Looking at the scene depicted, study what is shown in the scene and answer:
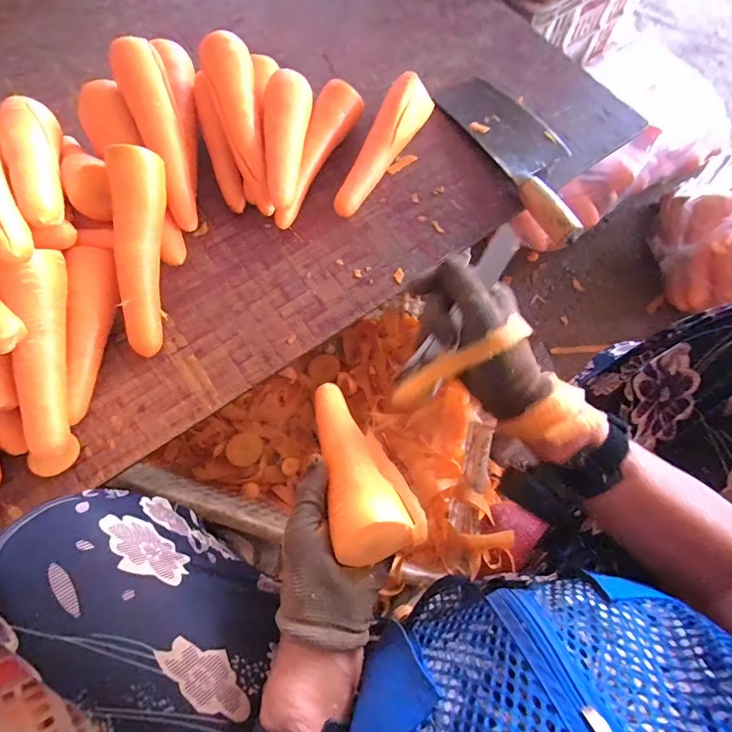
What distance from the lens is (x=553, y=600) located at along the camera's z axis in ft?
0.935

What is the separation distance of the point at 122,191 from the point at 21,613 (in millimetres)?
364

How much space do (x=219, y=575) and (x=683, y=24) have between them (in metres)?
1.533

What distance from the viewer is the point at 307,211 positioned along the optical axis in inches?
19.62

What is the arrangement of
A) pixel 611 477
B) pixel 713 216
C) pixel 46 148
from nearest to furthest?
pixel 611 477, pixel 46 148, pixel 713 216

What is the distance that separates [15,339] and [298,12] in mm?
586

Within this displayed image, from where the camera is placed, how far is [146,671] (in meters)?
0.284

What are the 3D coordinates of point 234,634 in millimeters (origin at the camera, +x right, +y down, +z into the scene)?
(-101, 205, 319)

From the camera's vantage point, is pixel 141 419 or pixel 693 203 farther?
pixel 693 203

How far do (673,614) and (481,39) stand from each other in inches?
27.08

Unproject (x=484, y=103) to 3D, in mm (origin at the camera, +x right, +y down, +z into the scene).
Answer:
(152, -336, 533)

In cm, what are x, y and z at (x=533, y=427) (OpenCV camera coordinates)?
(13.3, 4.9, 33.2)

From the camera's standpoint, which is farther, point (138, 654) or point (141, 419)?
point (141, 419)

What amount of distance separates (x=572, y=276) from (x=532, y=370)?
0.622 m

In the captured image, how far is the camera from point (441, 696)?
0.251 m

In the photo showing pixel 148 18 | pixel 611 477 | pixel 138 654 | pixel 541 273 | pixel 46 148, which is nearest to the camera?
pixel 138 654

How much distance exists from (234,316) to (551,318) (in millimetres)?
647

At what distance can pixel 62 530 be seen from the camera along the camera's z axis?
30.1cm

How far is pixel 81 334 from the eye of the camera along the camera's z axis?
41.8 centimetres

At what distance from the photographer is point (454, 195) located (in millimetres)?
504

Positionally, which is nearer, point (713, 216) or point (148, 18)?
point (148, 18)

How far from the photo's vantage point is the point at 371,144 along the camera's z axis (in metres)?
0.476

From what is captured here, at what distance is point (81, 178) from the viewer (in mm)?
419
